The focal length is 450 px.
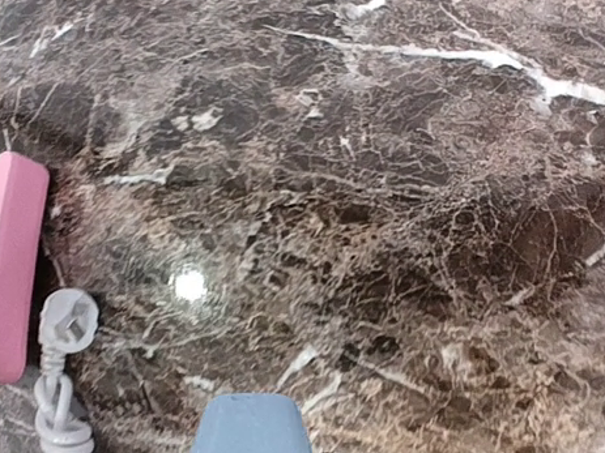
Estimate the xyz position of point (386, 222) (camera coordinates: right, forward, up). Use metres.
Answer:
(0.036, 0.190, 0.002)

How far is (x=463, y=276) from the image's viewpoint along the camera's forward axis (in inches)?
7.00

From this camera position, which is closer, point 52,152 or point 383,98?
point 383,98

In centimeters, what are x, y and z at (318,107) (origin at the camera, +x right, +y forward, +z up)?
(0.8, 20.8, 5.6)

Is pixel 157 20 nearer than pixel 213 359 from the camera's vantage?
No

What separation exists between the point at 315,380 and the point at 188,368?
62 millimetres

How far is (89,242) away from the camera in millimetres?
229

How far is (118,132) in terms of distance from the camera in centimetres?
23.8

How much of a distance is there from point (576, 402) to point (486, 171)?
0.106 meters

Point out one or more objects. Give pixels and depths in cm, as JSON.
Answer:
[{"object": "light blue plug", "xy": [241, 452], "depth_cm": 7.0}]

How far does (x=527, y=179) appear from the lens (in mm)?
178

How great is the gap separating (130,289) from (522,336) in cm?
18.7

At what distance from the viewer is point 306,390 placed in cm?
18.5

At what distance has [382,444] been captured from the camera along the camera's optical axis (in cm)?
17.2

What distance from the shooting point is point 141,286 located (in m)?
0.215

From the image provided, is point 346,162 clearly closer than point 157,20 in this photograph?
Yes

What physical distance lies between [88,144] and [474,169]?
21.1 cm

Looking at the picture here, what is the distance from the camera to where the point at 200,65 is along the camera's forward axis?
0.757 feet
